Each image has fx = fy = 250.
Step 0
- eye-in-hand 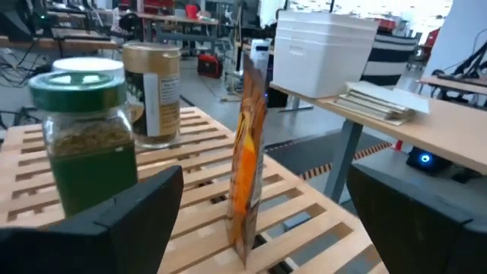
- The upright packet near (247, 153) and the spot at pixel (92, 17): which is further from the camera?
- The spot at pixel (92, 17).
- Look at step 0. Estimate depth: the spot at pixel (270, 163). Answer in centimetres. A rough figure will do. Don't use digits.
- Twenty-eight centimetres.
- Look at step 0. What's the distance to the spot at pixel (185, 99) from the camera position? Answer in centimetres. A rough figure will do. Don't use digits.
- Three hundred thirty-two centimetres.
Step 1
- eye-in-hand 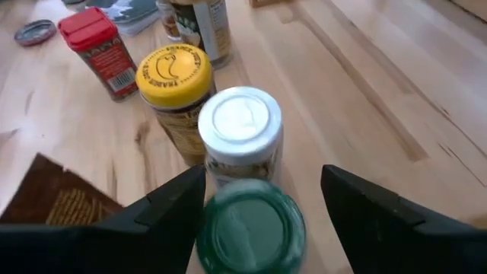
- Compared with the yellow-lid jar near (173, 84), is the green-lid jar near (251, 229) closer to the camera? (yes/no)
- Yes.
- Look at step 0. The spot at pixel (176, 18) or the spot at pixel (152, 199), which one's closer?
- The spot at pixel (152, 199).
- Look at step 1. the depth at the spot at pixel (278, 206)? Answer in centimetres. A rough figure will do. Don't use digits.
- Nine centimetres.
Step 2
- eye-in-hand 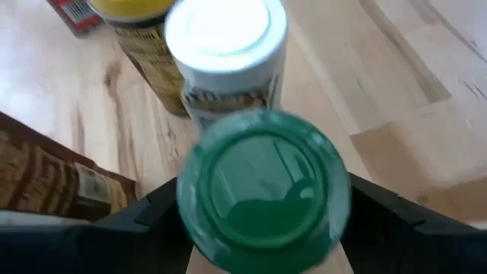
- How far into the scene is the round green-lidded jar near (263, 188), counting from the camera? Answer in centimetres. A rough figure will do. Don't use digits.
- Seven centimetres.
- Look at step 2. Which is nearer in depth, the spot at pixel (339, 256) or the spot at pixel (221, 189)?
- The spot at pixel (221, 189).
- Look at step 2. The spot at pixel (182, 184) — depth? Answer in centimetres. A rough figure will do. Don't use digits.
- Seven centimetres.
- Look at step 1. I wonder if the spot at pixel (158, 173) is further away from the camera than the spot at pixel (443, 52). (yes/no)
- No.
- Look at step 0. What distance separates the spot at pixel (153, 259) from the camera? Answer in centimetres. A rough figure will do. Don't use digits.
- Eight centimetres.
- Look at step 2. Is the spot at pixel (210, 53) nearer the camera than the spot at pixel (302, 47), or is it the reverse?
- The spot at pixel (210, 53).
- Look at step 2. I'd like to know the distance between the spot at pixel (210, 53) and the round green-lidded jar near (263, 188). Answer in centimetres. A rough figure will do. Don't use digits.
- Five centimetres.
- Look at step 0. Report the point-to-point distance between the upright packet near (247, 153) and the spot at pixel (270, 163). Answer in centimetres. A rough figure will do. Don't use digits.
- Fifteen centimetres.
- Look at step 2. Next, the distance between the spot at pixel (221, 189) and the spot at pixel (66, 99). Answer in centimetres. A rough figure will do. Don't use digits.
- Twenty-one centimetres.
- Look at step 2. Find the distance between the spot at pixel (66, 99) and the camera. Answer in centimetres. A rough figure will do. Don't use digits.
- Twenty-one centimetres.
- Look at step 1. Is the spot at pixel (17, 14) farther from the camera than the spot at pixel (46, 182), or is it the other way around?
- The spot at pixel (17, 14).
